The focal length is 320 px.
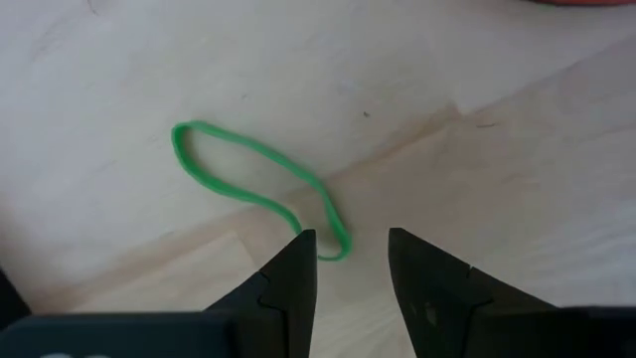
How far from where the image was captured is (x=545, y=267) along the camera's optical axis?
0.372 ft

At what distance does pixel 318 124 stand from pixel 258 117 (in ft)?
0.072

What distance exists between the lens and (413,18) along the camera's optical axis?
0.102m

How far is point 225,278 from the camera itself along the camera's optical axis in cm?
13.2

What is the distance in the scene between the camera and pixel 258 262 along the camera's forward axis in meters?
0.128

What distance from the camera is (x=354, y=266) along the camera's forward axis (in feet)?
0.404

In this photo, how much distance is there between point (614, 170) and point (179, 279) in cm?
16.5

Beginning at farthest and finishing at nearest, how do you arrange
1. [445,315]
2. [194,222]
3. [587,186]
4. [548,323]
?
[194,222] → [587,186] → [445,315] → [548,323]

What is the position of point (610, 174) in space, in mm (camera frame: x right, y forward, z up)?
(95, 104, 3)

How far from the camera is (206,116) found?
119 mm

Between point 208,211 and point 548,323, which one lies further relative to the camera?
point 208,211

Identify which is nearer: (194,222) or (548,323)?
(548,323)

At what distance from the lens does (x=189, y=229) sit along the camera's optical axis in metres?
0.129

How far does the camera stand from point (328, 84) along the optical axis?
11.0 centimetres

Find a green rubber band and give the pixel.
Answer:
[248, 184]

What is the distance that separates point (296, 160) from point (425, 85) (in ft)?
0.168

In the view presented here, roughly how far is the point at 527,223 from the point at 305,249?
8.0 centimetres

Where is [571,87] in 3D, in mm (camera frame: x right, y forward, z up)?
(79, 100, 30)
